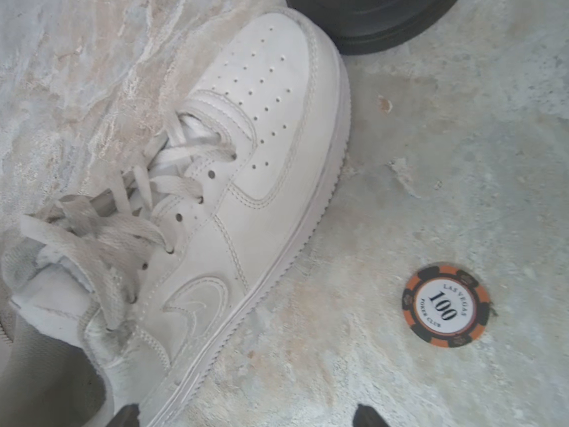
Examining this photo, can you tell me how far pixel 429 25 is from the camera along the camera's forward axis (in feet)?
0.689

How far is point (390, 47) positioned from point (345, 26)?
3.0 cm

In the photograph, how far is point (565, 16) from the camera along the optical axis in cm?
19.0

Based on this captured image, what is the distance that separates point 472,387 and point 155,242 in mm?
172

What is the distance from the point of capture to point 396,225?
20.1 centimetres

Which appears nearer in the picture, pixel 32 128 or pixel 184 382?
pixel 184 382

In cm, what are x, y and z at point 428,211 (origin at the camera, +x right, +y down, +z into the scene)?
(7.8, 0.0, 19.7)

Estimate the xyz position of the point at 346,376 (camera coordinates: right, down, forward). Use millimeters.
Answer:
(35, 90, 199)

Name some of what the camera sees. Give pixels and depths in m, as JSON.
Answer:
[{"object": "poker chip", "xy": [445, 306], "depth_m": 0.187}]

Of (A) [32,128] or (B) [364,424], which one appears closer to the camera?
(B) [364,424]

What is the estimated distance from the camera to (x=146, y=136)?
0.883 feet

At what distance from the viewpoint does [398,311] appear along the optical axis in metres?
0.196

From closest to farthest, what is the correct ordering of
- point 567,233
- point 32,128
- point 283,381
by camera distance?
1. point 567,233
2. point 283,381
3. point 32,128

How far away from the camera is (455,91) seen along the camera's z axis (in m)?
0.201

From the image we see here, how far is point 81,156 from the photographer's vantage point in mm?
291

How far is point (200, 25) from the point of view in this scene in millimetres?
262

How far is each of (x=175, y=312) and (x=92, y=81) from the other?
24.9cm

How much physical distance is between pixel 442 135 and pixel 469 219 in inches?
1.80
